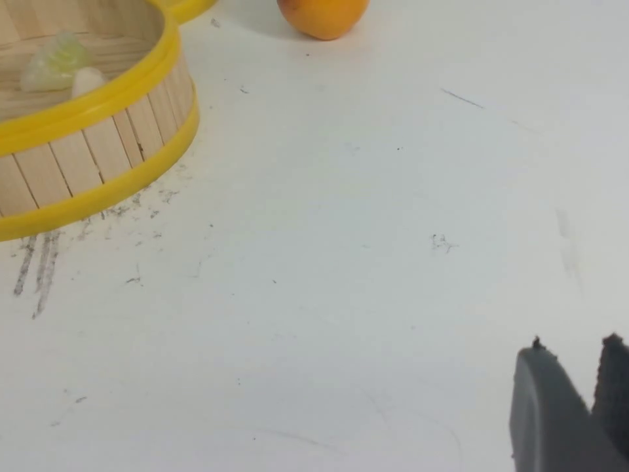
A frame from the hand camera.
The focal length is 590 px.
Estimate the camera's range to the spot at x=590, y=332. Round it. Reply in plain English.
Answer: Seen from the camera, the spot at x=590, y=332 lies at a depth of 26 cm.
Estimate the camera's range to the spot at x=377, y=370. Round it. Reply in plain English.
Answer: Seen from the camera, the spot at x=377, y=370 lies at a depth of 26 cm.
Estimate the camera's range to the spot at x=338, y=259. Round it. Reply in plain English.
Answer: Seen from the camera, the spot at x=338, y=259 lies at a depth of 31 cm.
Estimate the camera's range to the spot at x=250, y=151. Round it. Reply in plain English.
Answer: Seen from the camera, the spot at x=250, y=151 lies at a depth of 40 cm.
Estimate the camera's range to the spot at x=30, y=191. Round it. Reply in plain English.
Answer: Seen from the camera, the spot at x=30, y=191 lies at a depth of 33 cm.
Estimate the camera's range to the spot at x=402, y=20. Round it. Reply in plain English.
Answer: Seen from the camera, the spot at x=402, y=20 lies at a depth of 54 cm.
